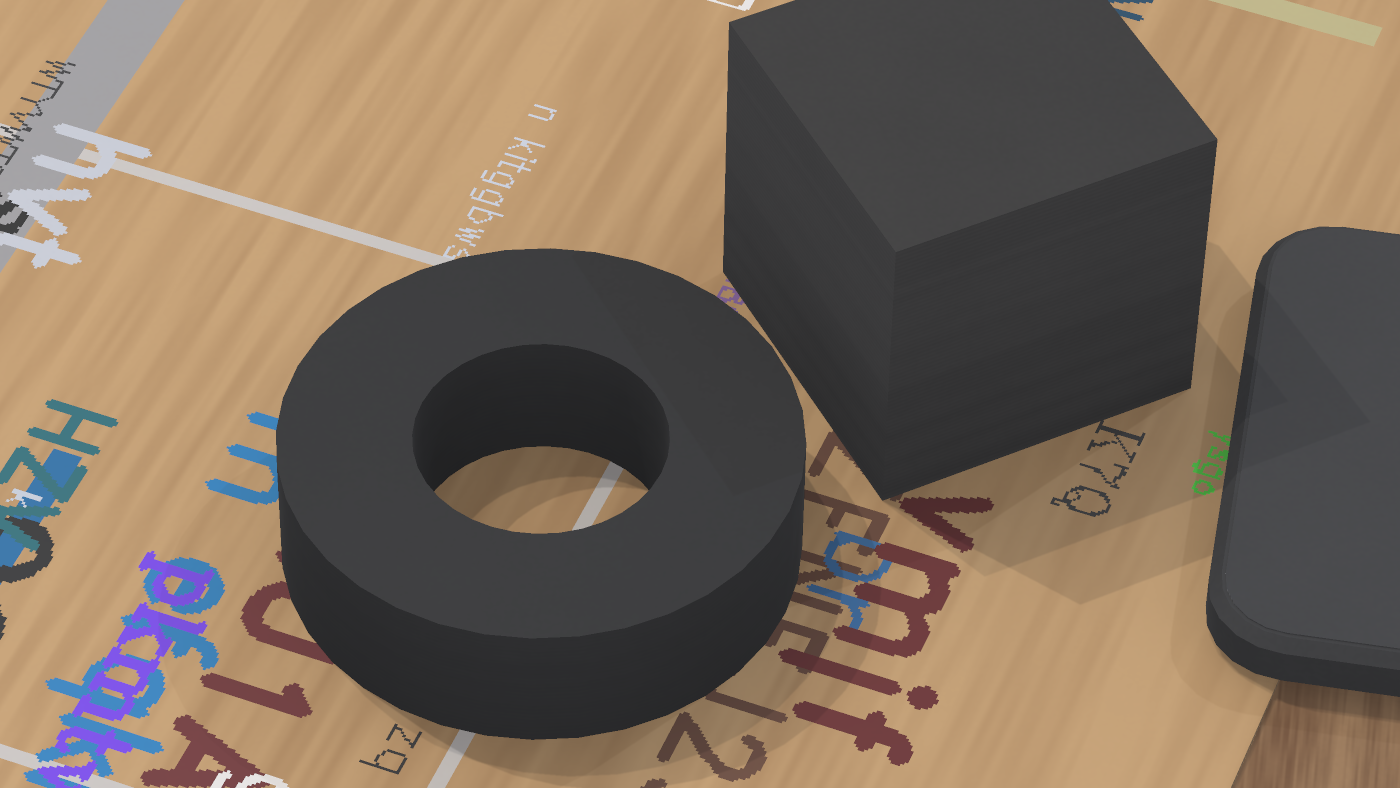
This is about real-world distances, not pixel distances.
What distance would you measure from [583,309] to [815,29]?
0.151 ft

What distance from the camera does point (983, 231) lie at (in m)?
0.742

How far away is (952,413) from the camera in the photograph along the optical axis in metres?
0.764

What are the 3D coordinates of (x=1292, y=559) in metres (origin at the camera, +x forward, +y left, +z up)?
(0.753, -0.074, -0.021)

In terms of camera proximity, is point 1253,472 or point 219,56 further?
point 219,56

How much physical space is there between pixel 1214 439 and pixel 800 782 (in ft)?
0.259

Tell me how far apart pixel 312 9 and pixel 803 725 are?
0.470 ft

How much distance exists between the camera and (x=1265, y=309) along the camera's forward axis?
78.2cm

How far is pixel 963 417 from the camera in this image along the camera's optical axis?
0.765 metres

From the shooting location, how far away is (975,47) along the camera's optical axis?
0.761 m

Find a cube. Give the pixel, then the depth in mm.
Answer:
(963, 221), 740 mm

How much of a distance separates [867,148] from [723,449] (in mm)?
41

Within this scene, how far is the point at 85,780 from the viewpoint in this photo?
0.736 m

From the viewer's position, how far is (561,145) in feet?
2.666

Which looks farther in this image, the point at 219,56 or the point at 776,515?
the point at 219,56

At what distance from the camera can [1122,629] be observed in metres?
0.755

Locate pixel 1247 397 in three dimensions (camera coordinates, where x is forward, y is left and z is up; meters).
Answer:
(0.772, -0.070, 0.000)
